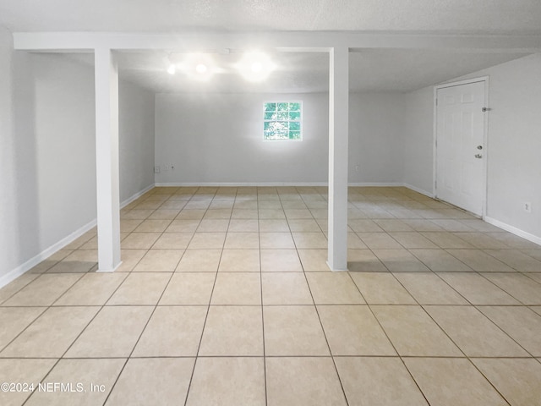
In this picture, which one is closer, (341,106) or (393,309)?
(393,309)

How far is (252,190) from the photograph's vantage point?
336 inches

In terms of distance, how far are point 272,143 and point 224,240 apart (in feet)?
15.9

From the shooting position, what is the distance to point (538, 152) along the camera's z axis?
4.45 m

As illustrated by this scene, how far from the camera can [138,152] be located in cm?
753

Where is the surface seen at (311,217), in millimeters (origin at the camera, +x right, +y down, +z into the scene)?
(600, 216, 5902)

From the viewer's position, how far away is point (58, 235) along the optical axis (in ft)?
14.0

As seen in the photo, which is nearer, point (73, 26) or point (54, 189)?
point (73, 26)

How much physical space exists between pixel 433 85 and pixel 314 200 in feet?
9.59

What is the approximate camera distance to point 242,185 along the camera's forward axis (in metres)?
9.14

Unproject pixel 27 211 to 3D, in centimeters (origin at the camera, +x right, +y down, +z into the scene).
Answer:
(-218, 8, 361)

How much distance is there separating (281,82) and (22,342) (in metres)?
5.84

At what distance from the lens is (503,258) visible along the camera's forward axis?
13.0 ft

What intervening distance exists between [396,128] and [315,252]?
5.74 metres

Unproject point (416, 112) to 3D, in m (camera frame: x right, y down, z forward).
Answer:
(2.94, -1.83, 8.13)

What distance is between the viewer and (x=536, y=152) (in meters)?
4.50

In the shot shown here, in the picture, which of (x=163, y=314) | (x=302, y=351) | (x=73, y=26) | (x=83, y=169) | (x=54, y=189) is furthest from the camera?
(x=83, y=169)

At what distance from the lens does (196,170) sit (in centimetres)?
908

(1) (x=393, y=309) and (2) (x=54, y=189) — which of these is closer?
(1) (x=393, y=309)

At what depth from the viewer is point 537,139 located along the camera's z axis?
4.48 metres

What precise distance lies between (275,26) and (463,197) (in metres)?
4.45

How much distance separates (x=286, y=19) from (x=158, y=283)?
2318 millimetres

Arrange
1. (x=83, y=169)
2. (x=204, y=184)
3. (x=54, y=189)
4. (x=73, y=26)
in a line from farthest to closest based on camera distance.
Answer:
(x=204, y=184) > (x=83, y=169) > (x=54, y=189) > (x=73, y=26)
